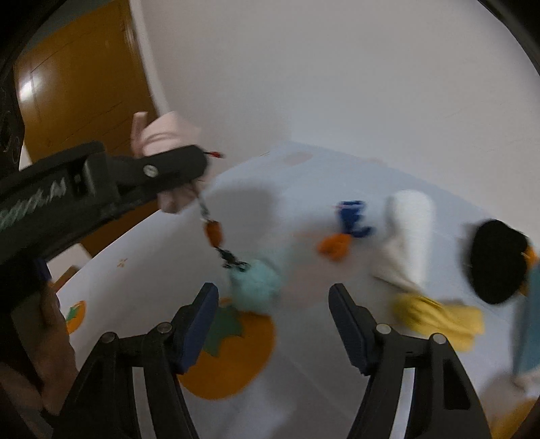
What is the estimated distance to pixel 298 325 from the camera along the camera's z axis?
145mm

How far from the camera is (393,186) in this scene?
0.23m

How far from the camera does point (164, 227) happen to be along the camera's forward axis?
0.925ft

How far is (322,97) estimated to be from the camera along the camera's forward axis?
27.3 cm

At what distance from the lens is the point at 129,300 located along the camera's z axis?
201 mm

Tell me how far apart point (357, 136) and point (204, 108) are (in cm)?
52.6

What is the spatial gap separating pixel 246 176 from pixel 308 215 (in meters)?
0.13

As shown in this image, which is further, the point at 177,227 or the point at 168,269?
the point at 177,227

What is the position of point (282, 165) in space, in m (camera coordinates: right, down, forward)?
(0.020, -0.101, 0.319)

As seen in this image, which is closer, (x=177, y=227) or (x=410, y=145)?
(x=410, y=145)

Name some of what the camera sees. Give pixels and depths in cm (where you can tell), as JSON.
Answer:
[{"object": "brown wooden door", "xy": [78, 88]}, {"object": "pouch", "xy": [165, 138], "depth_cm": 9.8}, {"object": "pale teal plush", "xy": [255, 282]}, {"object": "blue-and-orange toy", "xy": [348, 228]}, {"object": "white rolled towel", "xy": [407, 233]}, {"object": "folded yellow cloth", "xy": [439, 319]}]

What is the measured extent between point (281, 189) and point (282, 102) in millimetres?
200

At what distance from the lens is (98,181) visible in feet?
0.21

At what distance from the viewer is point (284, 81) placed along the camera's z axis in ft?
0.99

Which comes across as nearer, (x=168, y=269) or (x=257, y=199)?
(x=168, y=269)

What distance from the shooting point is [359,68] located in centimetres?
19.4

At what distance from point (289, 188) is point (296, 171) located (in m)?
0.04

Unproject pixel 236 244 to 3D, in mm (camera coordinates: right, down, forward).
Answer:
(-36, 16, 218)
